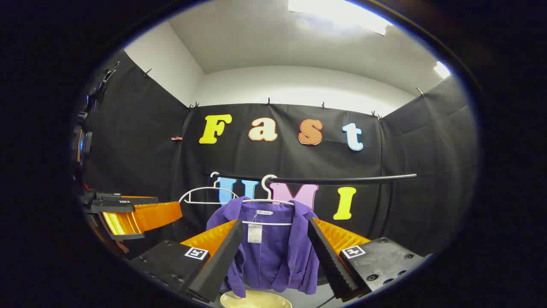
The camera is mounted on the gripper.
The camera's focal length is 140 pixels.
Q: Which has the larger depth value, the purple jacket located at 275,252 or pixel 295,77?
A: pixel 295,77
Q: Distance of the black rail located at 350,179 from the lens? [inches] Number only.
A: 11.6
Q: Please tell me the depth of pixel 187,156 as seen from the camera. [inches] Number only.
A: 39.8
Q: Which has the lower depth value, pixel 308,75 or pixel 187,136?
A: pixel 187,136
